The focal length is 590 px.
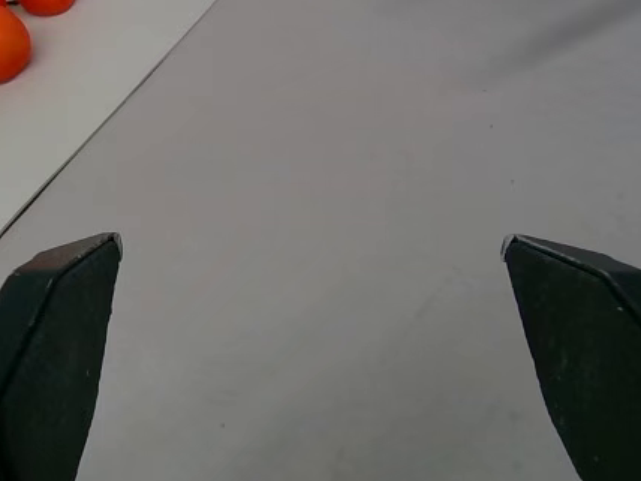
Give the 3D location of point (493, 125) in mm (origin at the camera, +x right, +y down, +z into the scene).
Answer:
(78, -53, 276)

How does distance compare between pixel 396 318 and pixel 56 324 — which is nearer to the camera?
pixel 56 324

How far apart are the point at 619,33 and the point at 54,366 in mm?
326

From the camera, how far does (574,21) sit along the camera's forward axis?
0.316 meters

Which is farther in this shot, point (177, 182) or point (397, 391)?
point (177, 182)

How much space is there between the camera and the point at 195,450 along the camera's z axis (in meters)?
0.193

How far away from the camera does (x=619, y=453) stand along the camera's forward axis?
0.253 feet

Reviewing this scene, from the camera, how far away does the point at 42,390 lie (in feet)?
0.216

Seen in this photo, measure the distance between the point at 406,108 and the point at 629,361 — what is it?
0.729 ft

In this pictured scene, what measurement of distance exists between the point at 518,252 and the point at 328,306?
0.416ft

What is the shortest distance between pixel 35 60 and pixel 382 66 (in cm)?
19.3

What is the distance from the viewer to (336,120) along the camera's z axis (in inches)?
11.04

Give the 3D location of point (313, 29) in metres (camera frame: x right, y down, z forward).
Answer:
(-0.004, -0.117, 0.322)

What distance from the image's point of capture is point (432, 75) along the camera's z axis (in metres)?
0.296

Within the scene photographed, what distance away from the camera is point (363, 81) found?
0.296m

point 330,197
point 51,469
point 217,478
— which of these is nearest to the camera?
point 51,469

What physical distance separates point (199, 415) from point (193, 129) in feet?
0.464

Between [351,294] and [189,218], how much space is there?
0.077 meters

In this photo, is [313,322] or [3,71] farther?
[3,71]

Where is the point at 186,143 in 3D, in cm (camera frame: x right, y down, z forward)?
(-6.4, -4.7, 27.6)

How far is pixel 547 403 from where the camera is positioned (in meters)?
0.094

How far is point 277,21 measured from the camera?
1.079ft

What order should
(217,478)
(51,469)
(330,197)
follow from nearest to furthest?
(51,469) → (217,478) → (330,197)
